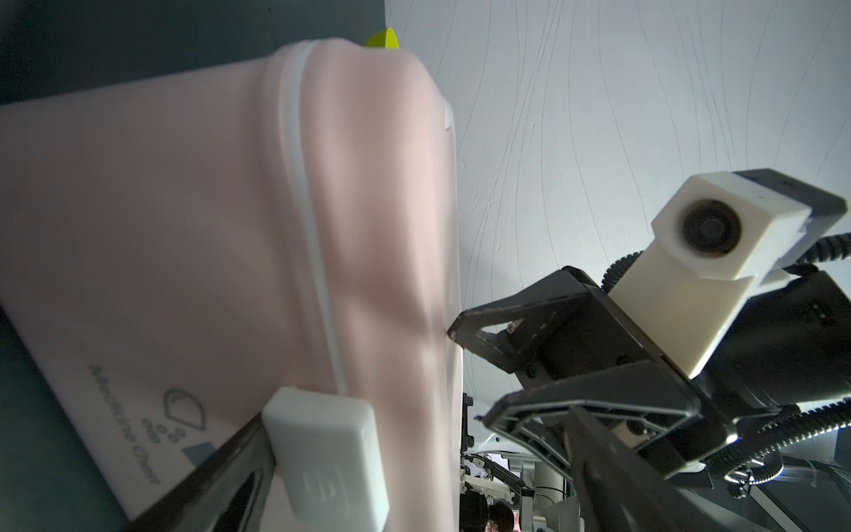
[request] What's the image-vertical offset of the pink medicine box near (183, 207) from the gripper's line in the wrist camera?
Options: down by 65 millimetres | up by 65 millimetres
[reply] up by 65 millimetres
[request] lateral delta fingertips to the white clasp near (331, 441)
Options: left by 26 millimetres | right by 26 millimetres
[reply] left by 26 millimetres
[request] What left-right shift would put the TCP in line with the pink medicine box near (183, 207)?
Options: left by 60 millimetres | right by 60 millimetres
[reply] left by 60 millimetres
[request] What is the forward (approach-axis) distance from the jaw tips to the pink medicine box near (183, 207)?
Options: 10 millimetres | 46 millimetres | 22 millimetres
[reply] 10 millimetres
